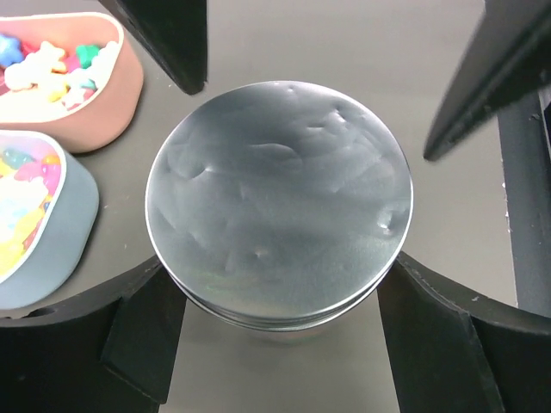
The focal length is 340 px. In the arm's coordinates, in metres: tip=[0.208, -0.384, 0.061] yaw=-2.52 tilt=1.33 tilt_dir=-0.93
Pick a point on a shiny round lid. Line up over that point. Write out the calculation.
Shiny round lid: pixel (280, 194)
Where the gripper would land: (282, 250)
Gap right in the image ≈ 0.007 m
Gap up in the image ≈ -0.001 m
Image right, in the arm's axes = (cos(yaw), sin(yaw)) = (cos(-2.52), sin(-2.52)) = (-0.813, -0.582)
Image up, in the arm's axes = (-sin(yaw), cos(yaw)) = (0.582, -0.813)
Move = gap right × image right + gap up × image up = 0.007 × (-0.813, -0.582) + (-0.001) × (0.582, -0.813) = (-0.006, -0.003) m
Goal = tip + move = (0.208, -0.384) + (-0.006, -0.003) = (0.202, -0.387) m
Distance to move = √((-0.006)² + (-0.003)²) = 0.007 m
Lined up before the move (within 0.02 m)? 0.007 < 0.02, so yes
